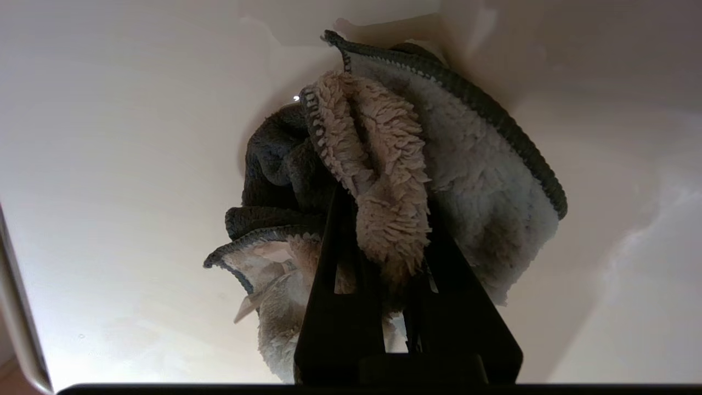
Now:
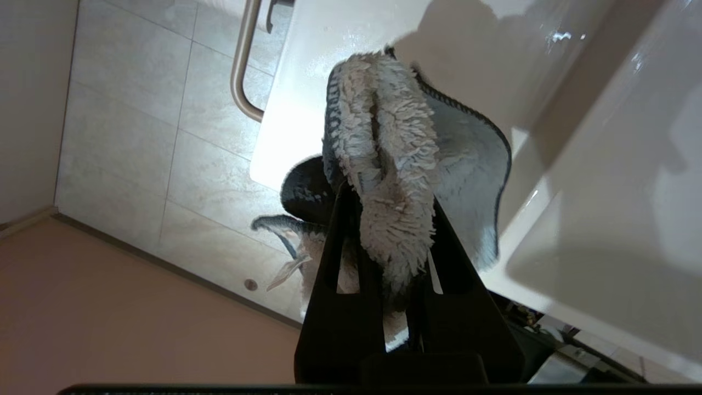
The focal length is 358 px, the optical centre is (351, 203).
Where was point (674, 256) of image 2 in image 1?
out of view
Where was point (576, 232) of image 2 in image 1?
out of view
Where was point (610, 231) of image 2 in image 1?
out of view
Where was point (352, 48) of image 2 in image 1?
[80, 371]
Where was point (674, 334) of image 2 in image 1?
out of view
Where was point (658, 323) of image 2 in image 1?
out of view
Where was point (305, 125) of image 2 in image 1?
out of view
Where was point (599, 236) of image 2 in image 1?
out of view
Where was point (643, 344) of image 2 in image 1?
out of view
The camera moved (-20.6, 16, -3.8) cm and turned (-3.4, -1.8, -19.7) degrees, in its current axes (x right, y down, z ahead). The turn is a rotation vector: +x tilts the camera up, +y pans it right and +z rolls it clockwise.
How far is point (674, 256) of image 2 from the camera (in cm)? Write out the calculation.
In image 1: out of view, so can't triangulate
Depth by eye ≈ 33.3 cm
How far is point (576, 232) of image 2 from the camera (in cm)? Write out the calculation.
In image 1: out of view, so can't triangulate
Depth by eye ≈ 32.9 cm
